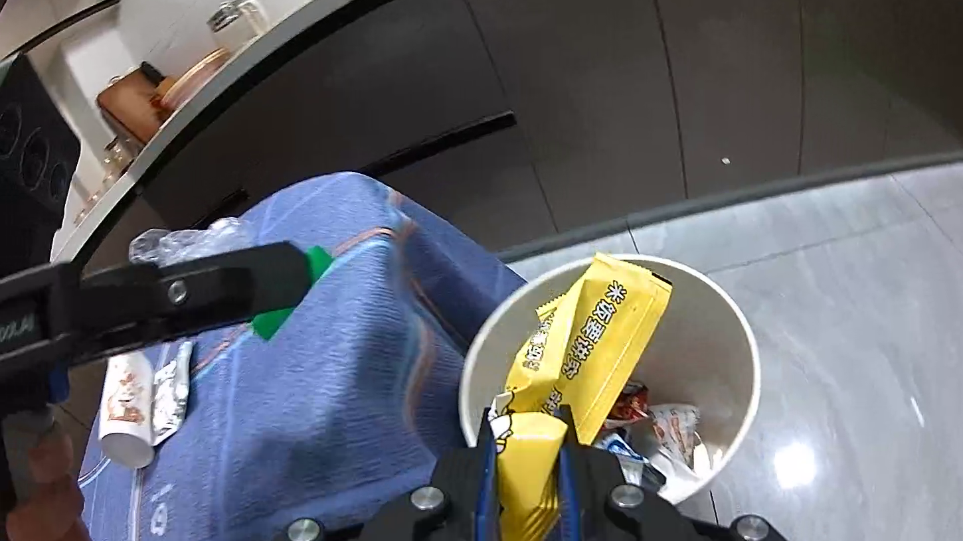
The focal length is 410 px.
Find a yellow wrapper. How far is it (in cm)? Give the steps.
Position in the image: (584, 349)
Endpoints: (508, 374), (602, 423)
Size in pixels = √((602 − 508)² + (423 − 374)²) = 106 px
Physical size ≈ 3.6 cm
Depth = focal length × physical size / size in pixels = 410 × 3.6 / 106 = 13.9 cm
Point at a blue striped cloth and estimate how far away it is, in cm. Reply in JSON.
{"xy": [322, 421], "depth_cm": 17.1}
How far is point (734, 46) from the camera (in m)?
0.621
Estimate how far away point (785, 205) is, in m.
0.888
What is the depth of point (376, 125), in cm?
74.1
